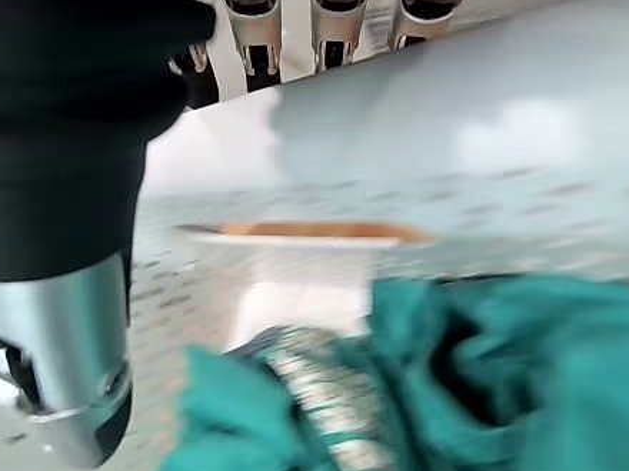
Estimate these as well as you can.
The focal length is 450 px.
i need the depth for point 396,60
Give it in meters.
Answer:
Roughly 0.107 meters.
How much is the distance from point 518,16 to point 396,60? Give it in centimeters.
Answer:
The distance is about 2.6 centimeters.
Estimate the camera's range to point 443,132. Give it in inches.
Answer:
4.0 inches.
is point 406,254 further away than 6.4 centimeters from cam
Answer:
yes
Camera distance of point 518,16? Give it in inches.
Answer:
3.8 inches, roughly.
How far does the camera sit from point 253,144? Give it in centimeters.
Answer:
12.5 centimeters from the camera.
